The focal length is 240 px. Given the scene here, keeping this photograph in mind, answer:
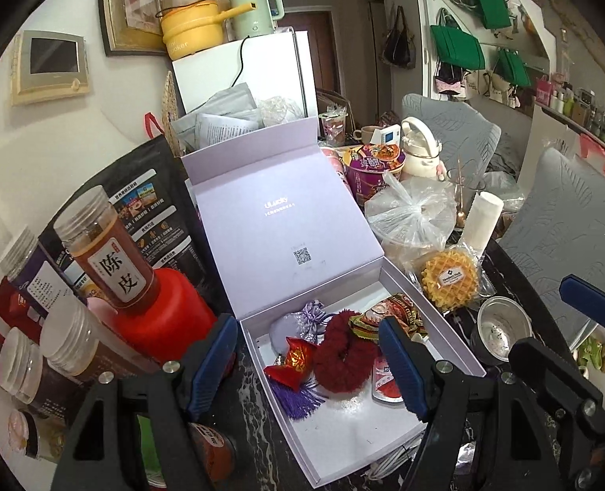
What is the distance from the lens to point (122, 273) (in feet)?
0.549

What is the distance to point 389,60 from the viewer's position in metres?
1.585

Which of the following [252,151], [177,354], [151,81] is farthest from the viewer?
[151,81]

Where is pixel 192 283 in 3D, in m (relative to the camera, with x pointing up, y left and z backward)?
(-0.054, 0.157, -0.318)

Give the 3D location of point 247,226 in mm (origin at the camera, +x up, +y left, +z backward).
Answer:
(26, 77, -334)

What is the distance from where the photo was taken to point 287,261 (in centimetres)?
32.1

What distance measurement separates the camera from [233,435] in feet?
0.743

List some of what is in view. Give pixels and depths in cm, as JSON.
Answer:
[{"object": "lilac sachet", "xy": [302, 323], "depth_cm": 29.7}, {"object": "wrapped waffle", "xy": [449, 278], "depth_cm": 30.2}, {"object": "paper roll", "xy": [481, 219], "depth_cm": 31.8}, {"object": "red-capped jar", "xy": [108, 258], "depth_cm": 15.3}, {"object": "purple tassel", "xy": [296, 401], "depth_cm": 25.1}, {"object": "dark red fluffy scrunchie", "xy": [343, 360], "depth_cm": 24.8}]

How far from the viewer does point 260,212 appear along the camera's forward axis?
34.4 cm

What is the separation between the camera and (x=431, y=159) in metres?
0.434

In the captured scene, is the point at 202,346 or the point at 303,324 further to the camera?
the point at 303,324

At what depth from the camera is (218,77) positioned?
2.259 feet

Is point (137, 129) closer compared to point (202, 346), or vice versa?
point (202, 346)

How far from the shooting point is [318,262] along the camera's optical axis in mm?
324

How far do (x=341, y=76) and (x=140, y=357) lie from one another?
3.911 meters

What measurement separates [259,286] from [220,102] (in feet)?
1.282

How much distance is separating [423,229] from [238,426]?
36.7cm

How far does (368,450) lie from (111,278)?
31.7cm
